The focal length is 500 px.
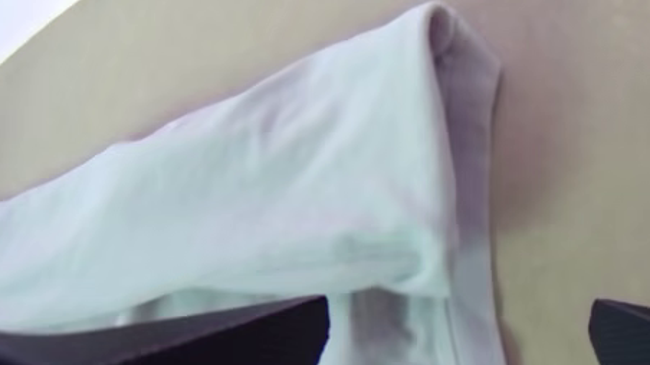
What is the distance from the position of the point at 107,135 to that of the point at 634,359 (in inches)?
13.66

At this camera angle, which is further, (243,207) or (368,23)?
(368,23)

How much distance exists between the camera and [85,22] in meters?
0.396

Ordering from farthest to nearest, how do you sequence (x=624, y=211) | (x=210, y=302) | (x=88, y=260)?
(x=88, y=260), (x=210, y=302), (x=624, y=211)

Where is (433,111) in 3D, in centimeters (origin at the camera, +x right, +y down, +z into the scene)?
(3.9, -2.6, 17.7)

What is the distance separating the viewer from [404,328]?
0.204m

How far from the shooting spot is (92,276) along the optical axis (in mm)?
278

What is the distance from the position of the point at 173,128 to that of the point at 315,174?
9.5 centimetres

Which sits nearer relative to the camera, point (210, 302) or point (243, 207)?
point (243, 207)

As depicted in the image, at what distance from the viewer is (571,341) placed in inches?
6.74

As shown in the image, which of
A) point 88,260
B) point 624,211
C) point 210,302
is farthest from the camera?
point 88,260

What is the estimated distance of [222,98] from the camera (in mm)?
284

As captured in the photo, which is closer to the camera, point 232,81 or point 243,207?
point 243,207

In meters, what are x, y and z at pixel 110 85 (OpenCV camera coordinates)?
(-0.168, -0.071, 0.349)

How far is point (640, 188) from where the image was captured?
0.553ft

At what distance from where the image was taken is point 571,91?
190 mm

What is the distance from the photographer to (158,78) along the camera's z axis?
1.047 ft

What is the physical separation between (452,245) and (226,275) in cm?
10.5

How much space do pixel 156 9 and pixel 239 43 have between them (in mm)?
105

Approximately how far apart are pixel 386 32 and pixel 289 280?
0.109 m

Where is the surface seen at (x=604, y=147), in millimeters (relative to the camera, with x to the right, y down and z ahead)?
(113, -15, 179)

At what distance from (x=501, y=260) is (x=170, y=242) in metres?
0.160

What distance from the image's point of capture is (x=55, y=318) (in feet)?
1.018
